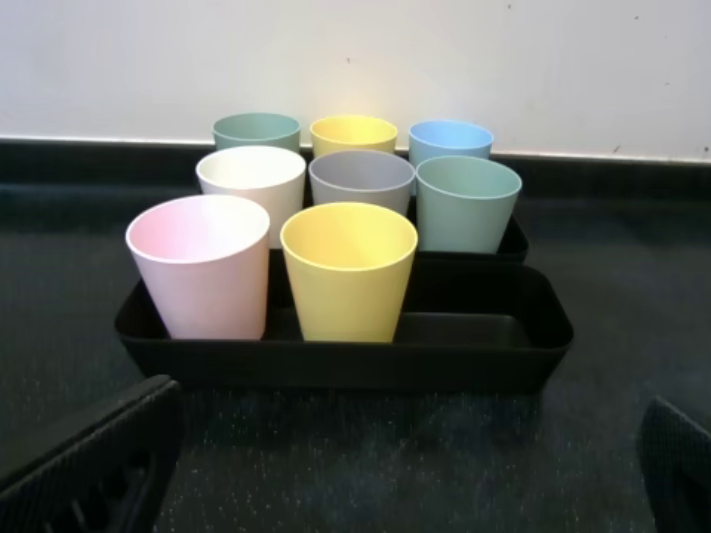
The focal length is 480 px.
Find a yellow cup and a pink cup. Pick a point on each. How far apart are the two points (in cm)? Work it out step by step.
Yellow cup: at (348, 242), depth ≈ 29.3 cm
Pink cup: at (197, 237), depth ≈ 29.6 cm
Offset in the image plane ≈ 9.4 cm
Depth offset = 29.6 − 29.3 = 0.3 cm
Straight-line distance = √(offset in the image plane² + depth offset²) = √(9.4² + 0.3²) = 9.4 cm
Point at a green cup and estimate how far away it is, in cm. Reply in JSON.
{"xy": [246, 128], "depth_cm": 42.5}
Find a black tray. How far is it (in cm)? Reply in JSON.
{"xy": [483, 327], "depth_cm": 34.0}
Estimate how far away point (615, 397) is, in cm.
29.4
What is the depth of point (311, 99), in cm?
45.6
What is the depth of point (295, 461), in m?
0.25
